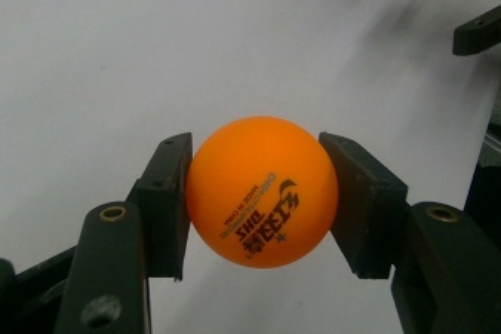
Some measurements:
Query: Can you estimate how wide the orange ball actually is?
a. 86 mm
b. 41 mm
c. 20 mm
d. 9 mm
Result: b.
Query: Need depth of the orange ball from the camera.
a. 175 mm
b. 80 mm
c. 119 mm
d. 54 mm
Result: b.
